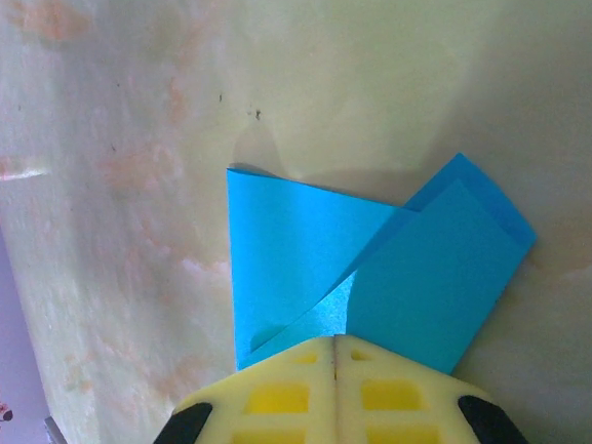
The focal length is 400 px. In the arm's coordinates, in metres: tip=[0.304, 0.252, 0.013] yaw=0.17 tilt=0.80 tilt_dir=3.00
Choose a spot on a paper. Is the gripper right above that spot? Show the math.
Paper: at (409, 279)
Spot straight below the gripper: (343, 349)
Error right in the image ≈ 0.019 m
Error up in the image ≈ 0.023 m
Image right, in the arm's axes = (cos(yaw), sin(yaw)) = (cos(0.17), sin(0.17)) = (0.986, 0.169)
Image up, in the arm's axes = (-sin(yaw), cos(yaw)) = (-0.169, 0.986)
Move = error right · image right + error up · image up = 0.019 · (0.986, 0.169) + 0.023 · (-0.169, 0.986) = (0.015, 0.026) m
Goal = tip + move = (0.304, 0.252) + (0.015, 0.026) = (0.319, 0.278) m
Length of the move = √(0.015² + 0.026²) = 0.030 m
Lined up (within 0.02 m)? 0.030 ≥ 0.02, so no
